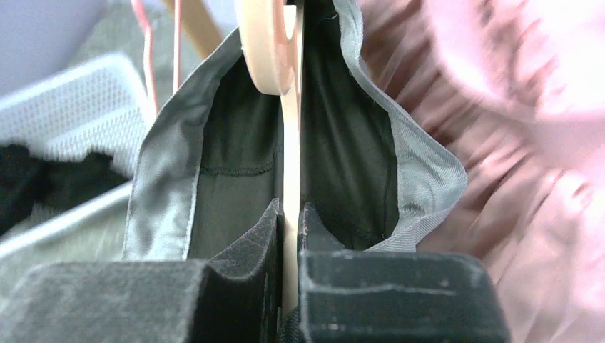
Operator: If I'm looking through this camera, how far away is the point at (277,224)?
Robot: 10.9 cm
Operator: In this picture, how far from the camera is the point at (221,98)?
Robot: 20.8 cm
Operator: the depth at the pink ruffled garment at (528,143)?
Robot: 16.6 cm
